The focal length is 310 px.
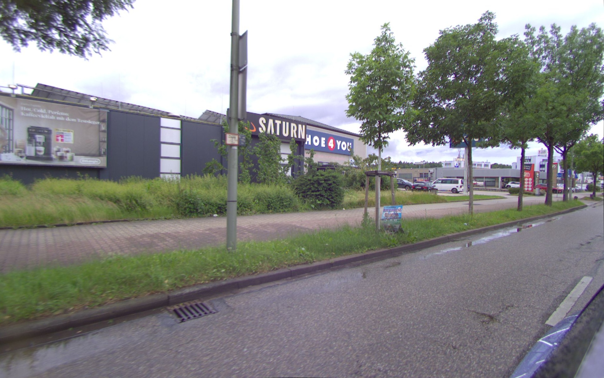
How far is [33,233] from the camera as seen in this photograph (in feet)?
24.1

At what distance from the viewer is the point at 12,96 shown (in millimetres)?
15459

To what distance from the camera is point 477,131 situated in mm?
11023

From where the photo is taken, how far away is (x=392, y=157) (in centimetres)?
2548

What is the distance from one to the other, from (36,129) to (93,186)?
685 cm

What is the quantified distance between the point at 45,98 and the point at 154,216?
12.3 m

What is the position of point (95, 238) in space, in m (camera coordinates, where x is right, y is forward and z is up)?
(-4.60, 7.10, -1.15)

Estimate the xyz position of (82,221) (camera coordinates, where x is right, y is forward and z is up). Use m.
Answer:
(-6.14, 8.89, -0.98)

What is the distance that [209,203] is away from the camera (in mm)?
11510

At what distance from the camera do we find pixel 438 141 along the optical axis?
13517mm

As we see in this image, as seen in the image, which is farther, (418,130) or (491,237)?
(418,130)

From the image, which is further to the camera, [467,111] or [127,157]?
[127,157]

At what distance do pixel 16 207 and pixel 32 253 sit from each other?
401cm

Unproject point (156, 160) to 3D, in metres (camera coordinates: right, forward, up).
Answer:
(-9.27, 20.40, 1.56)

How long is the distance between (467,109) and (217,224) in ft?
30.6

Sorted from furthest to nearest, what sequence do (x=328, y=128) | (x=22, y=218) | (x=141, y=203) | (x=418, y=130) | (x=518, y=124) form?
(x=328, y=128)
(x=518, y=124)
(x=418, y=130)
(x=141, y=203)
(x=22, y=218)

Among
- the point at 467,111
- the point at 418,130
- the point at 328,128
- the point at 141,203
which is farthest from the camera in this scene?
the point at 328,128

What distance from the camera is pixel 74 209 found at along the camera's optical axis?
358 inches

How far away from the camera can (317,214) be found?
13.0 meters

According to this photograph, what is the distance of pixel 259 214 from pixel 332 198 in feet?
15.8

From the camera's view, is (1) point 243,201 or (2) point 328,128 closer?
(1) point 243,201

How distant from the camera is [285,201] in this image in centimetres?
1376

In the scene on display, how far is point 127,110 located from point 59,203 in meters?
16.2
